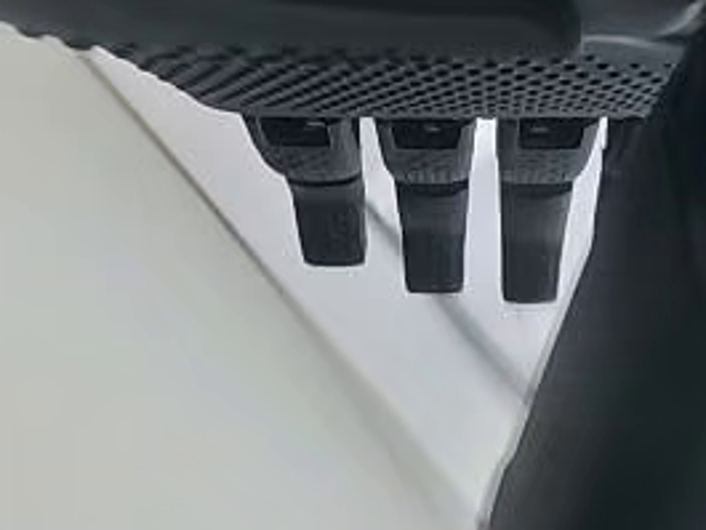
Query: What's the z-distance of the surface at x=584, y=523 from the camera? Reply in plain English.
Result: I'd estimate 76 mm.
Query: How far away does the surface at x=694, y=155 sit from the point where this was shot? Reply in plain English.
Result: The camera is 61 mm from the surface at x=694, y=155.
Query: What distance separates the surface at x=648, y=352 from the surface at x=153, y=30? Reply in plain English.
Result: Roughly 48 mm.
Query: Estimate how far the surface at x=670, y=387 lies from the surface at x=584, y=523 in the physical scene. Reply in plain English.
Result: Estimated: 18 mm.
